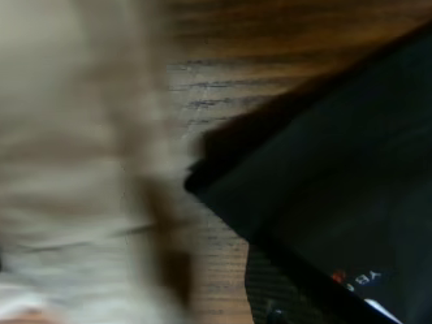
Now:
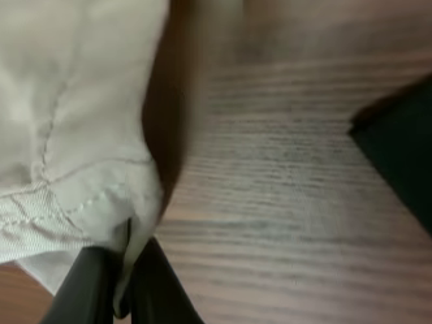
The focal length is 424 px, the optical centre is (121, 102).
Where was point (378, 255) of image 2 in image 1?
[239, 296]
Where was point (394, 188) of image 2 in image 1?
[261, 234]
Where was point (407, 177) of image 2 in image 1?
[280, 222]
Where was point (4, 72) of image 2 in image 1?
out of view
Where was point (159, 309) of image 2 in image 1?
on the gripper
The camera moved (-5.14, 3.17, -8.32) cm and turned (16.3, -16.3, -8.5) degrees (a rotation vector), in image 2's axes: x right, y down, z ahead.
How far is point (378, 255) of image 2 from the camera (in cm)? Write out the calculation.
Same point in image 1: (239, 296)
Lens distortion: small
Corrected for the turn = (239, 296) rotated by (-16.3, 16.3, 8.5) degrees = (377, 549)
Parallax in y = 549 − 255 = 294 px
Pixels from centre = 549 − 102 = 447 px
Depth = (focal length × move down − pixels from centre × move ahead) / parallax = (424 × 3.17 − 447 × (-8.32)) / 294 = (1344.08 − (-3719.04)) / 294 = 5063.12 / 294 = 17.2 cm
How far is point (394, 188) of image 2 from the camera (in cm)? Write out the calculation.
Same point in image 1: (261, 234)
Lens distortion: small
Corrected for the turn = (261, 234) rotated by (-16.3, 16.3, 8.5) degrees = (413, 460)
Parallax in y = 460 − 188 = 272 px
Pixels from centre = 460 − 102 = 358 px
Depth = (focal length × move down − pixels from centre × move ahead) / parallax = (424 × 3.17 − 358 × (-8.32)) / 272 = (1344.08 − (-2978.56)) / 272 = 4322.64 / 272 = 15.9 cm
